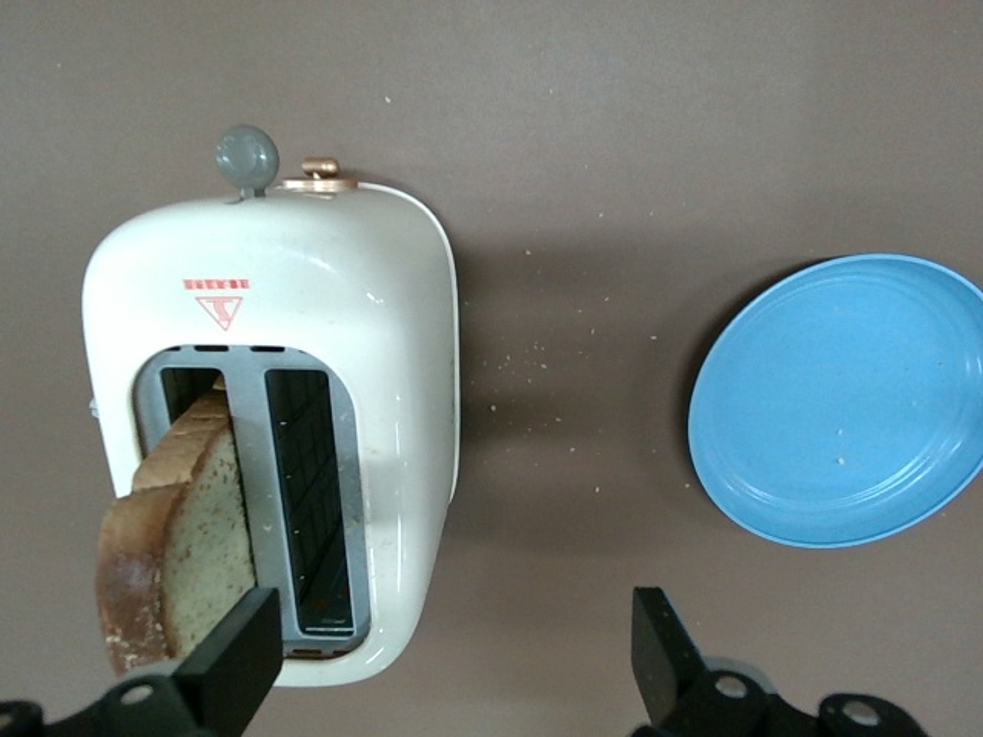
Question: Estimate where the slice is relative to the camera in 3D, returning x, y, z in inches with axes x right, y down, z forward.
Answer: (-4.2, 2.3, 7.7)

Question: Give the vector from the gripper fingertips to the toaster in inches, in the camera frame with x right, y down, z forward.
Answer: (-2.3, -3.6, 2.0)

